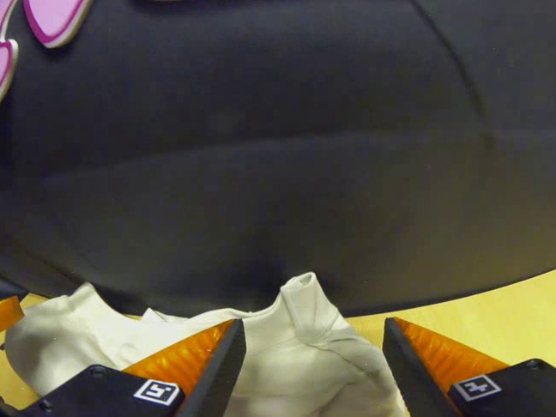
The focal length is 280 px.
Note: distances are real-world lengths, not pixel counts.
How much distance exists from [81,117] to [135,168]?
5.8 cm

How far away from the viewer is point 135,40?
0.109 m

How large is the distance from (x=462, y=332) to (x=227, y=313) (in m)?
0.253

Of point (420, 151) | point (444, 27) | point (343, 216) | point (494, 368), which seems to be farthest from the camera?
point (343, 216)

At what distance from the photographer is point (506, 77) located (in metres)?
0.109

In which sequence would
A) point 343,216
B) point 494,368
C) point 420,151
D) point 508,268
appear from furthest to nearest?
1. point 508,268
2. point 343,216
3. point 420,151
4. point 494,368

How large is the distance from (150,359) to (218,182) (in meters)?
0.121

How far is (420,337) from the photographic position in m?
0.106

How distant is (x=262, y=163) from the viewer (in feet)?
0.523

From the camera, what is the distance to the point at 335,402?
0.573ft

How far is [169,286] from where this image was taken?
0.819ft

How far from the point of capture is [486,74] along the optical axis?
0.364 ft

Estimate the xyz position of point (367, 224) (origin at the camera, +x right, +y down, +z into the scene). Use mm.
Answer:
(64, 13, 188)

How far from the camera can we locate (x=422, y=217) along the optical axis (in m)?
0.182

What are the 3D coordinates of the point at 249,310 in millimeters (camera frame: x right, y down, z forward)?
(-32, 122, 272)

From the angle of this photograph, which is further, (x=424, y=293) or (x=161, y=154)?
(x=424, y=293)

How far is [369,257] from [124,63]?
23.3 cm

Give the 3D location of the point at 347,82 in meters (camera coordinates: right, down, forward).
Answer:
(0.035, -0.075, 0.126)

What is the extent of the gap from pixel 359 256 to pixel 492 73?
0.183 meters

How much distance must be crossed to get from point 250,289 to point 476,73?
0.865ft

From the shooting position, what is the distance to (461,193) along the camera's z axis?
167 mm

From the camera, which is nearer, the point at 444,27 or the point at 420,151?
the point at 444,27

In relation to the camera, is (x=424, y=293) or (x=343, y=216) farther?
(x=424, y=293)
